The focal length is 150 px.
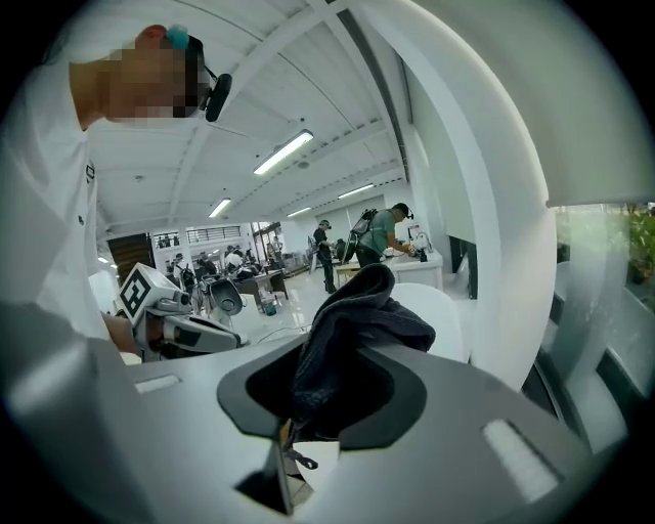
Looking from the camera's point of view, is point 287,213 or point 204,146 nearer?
point 204,146

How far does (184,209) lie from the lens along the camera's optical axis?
2.951 m

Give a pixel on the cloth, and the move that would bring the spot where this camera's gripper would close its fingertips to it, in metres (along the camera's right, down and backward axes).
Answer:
(358, 322), offset (0.028, -0.013, 0.012)

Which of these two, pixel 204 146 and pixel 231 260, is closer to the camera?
pixel 204 146

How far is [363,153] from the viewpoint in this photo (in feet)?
8.953

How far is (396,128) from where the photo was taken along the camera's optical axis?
6.137 ft

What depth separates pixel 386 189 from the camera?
13.921ft

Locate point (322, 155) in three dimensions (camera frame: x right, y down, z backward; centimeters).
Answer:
(-4.9, -190.4, -245.8)

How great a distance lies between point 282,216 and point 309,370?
4.547 meters

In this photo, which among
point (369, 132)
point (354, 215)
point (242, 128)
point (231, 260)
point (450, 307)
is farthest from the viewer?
point (354, 215)

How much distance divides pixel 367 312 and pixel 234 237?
4.701m

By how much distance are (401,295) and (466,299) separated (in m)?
0.634

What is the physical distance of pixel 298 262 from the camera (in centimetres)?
431.3

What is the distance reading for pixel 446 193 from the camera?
1145mm

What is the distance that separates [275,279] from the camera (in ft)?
11.427

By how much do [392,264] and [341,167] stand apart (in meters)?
2.778

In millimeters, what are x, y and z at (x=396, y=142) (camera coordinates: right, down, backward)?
(1244, -2080, -2187)

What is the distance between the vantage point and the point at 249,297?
2.361 meters
